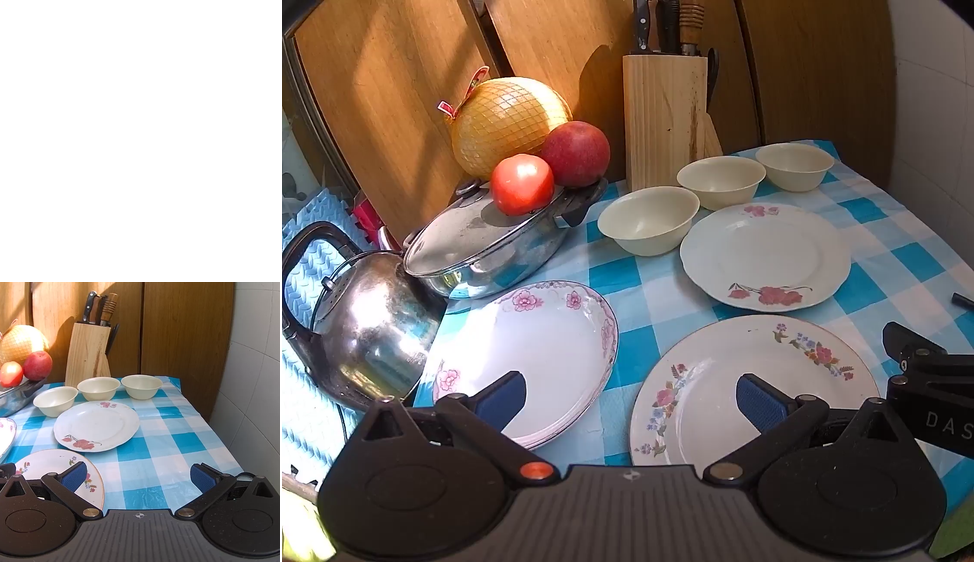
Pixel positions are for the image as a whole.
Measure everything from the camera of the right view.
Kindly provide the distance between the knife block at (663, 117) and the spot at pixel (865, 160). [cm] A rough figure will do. 49 cm
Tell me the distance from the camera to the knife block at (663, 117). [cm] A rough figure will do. 39 cm
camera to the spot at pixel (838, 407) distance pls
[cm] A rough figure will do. 18 cm
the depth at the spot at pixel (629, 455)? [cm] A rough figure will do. 20 cm
